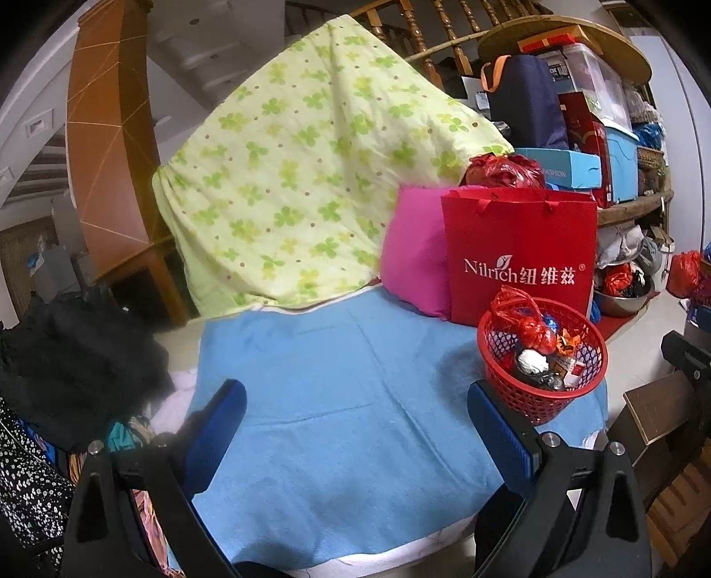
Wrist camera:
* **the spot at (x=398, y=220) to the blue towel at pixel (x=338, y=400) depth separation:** 287 millimeters
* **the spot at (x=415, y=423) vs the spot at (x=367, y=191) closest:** the spot at (x=415, y=423)
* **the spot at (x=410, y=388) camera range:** 519 millimeters
